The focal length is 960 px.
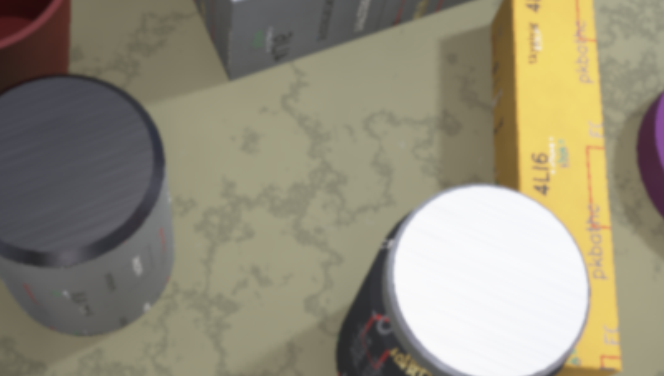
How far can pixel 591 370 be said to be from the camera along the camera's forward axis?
0.407 meters

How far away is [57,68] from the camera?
17.25 inches

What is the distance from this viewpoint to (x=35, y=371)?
419 mm

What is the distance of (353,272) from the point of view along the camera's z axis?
17.77 inches

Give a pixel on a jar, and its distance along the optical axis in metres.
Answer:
[462, 313], 0.314 metres

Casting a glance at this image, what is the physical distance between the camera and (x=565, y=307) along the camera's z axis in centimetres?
31.9

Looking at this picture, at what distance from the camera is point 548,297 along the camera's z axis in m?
0.320
